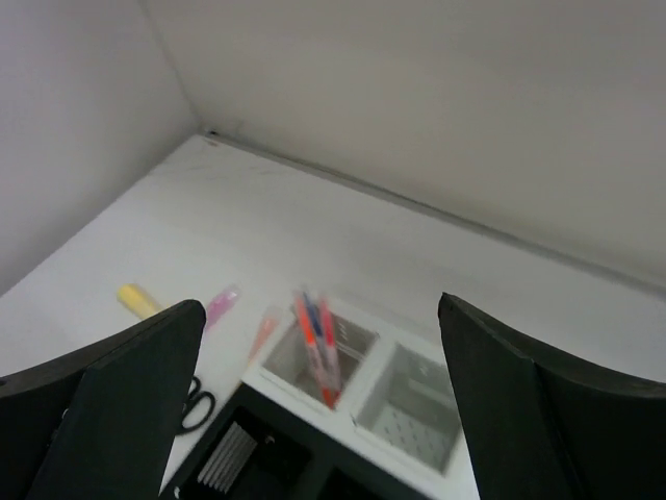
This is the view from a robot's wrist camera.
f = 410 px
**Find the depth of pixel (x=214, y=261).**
Roughly 59.1 centimetres

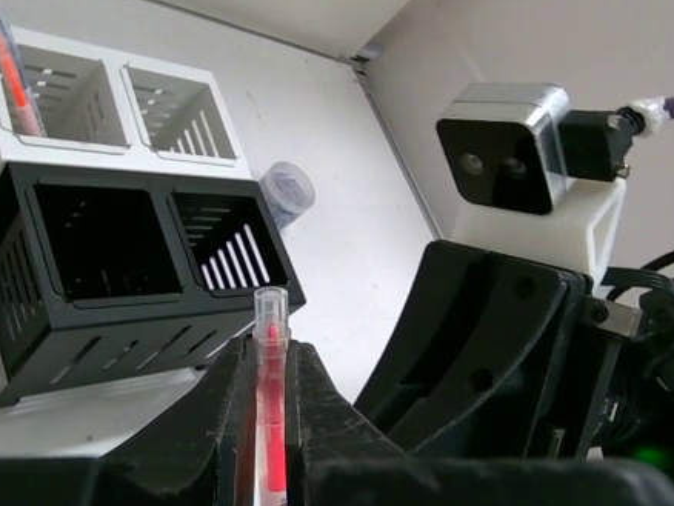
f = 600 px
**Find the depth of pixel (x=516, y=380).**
Roughly 19.4 centimetres

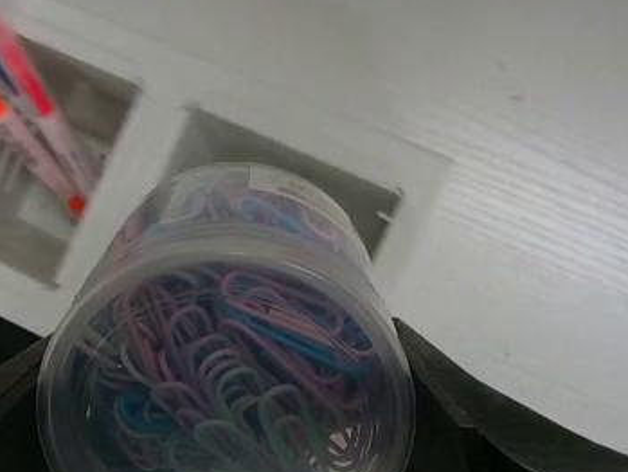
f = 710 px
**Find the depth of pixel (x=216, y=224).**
Roughly 11.9 centimetres

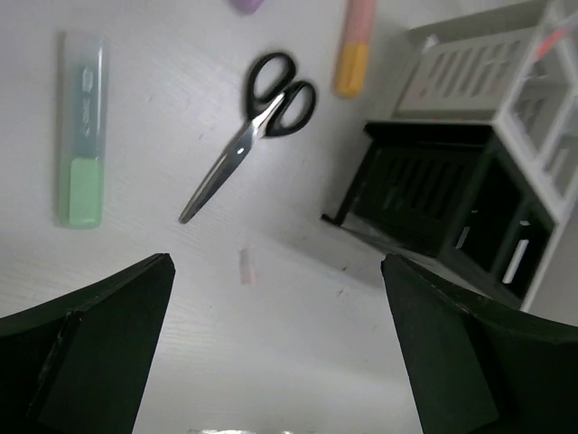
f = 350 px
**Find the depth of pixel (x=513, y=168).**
Roughly 28.0 centimetres

